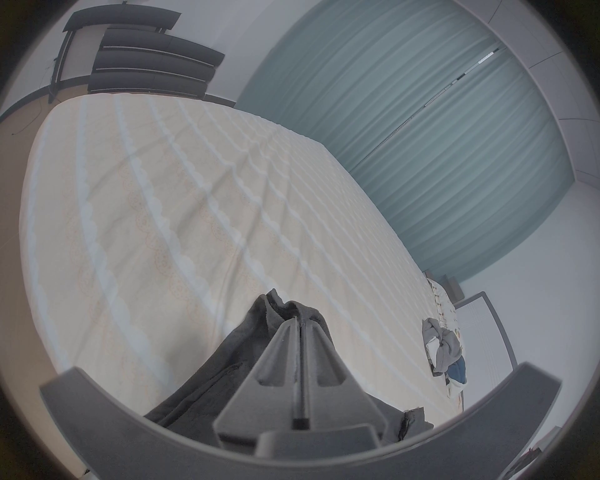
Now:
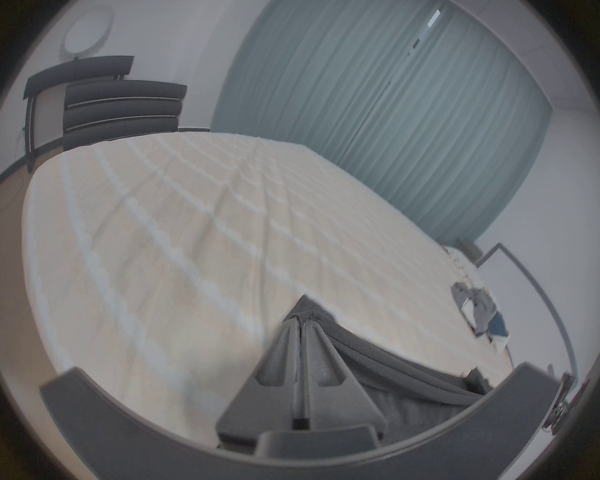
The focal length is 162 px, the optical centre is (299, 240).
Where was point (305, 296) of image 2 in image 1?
[273, 294]
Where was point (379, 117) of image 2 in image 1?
[403, 138]
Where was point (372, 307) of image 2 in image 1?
[336, 320]
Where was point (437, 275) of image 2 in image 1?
[413, 306]
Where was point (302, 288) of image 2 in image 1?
[272, 286]
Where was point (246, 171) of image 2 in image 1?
[255, 157]
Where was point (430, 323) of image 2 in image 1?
[390, 350]
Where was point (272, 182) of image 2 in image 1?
[277, 174]
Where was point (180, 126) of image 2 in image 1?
[207, 92]
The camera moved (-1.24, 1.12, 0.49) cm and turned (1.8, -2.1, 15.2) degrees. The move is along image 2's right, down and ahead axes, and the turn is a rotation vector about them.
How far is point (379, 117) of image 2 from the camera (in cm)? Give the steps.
In image 1: (403, 138)
Lens distortion: too large to triangulate
Estimated depth ~ 116.0 cm
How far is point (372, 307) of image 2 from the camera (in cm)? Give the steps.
In image 1: (336, 320)
Lens distortion: too large to triangulate
Estimated depth ~ 23.0 cm
